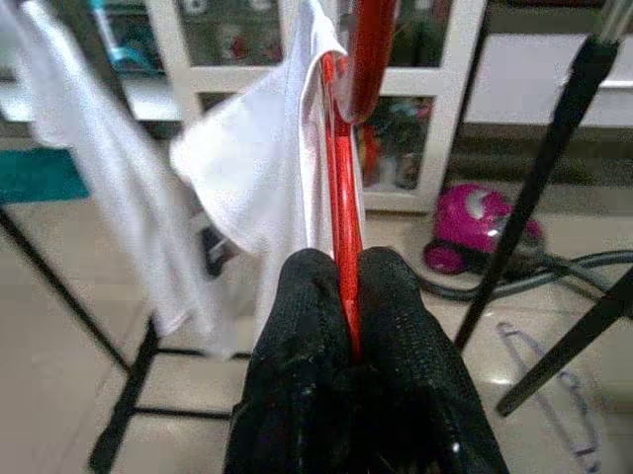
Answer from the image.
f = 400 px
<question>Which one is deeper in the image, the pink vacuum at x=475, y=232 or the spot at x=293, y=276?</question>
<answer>The pink vacuum at x=475, y=232</answer>
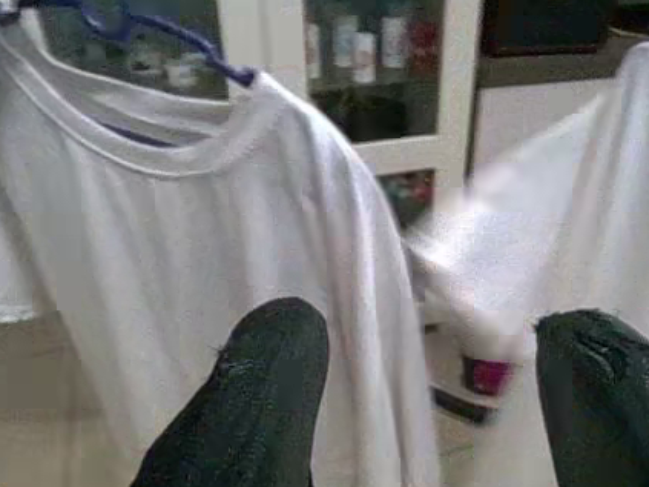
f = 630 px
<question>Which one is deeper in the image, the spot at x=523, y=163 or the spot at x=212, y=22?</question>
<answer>The spot at x=212, y=22</answer>
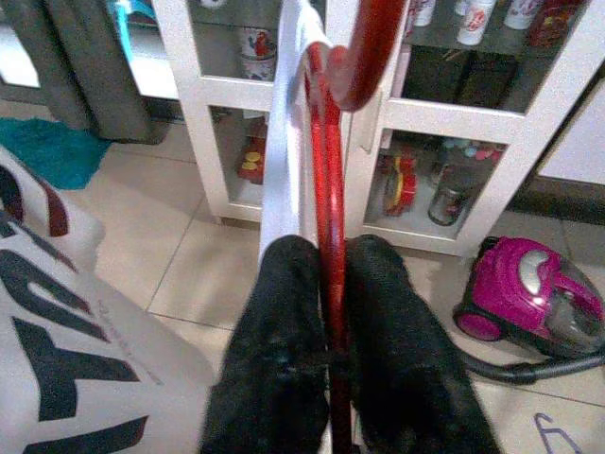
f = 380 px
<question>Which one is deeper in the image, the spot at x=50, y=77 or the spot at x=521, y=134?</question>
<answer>The spot at x=50, y=77</answer>
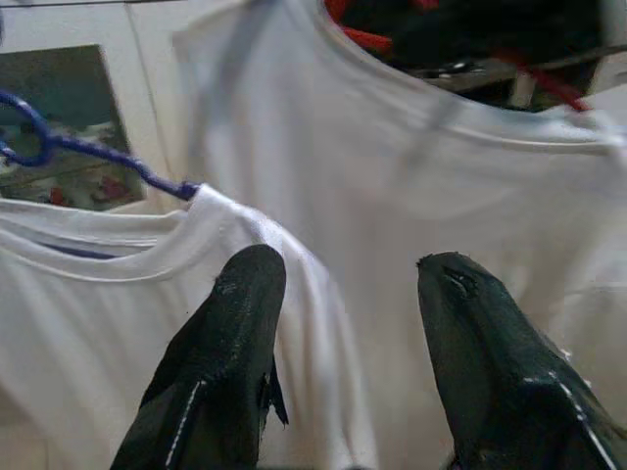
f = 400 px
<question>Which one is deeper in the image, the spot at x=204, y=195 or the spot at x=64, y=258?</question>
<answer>The spot at x=64, y=258</answer>
